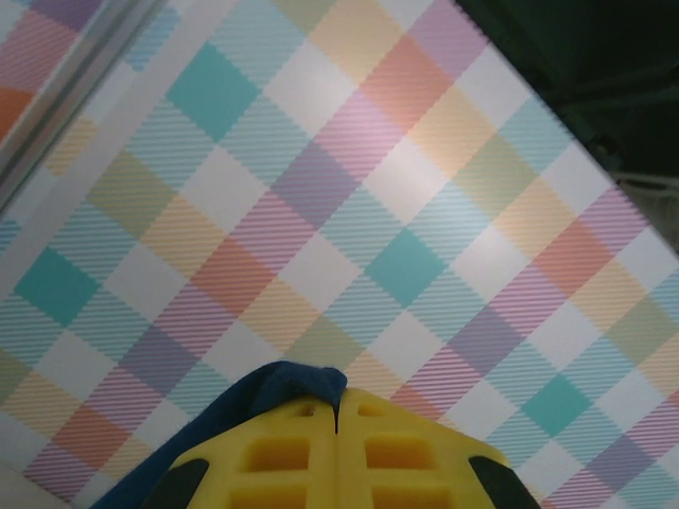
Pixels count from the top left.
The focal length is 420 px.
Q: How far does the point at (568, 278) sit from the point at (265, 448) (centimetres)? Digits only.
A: 65
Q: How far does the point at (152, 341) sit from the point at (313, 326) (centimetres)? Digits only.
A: 24
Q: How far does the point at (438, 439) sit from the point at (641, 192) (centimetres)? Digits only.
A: 276
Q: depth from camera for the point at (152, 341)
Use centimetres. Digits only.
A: 61
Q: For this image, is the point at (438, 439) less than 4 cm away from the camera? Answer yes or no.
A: no
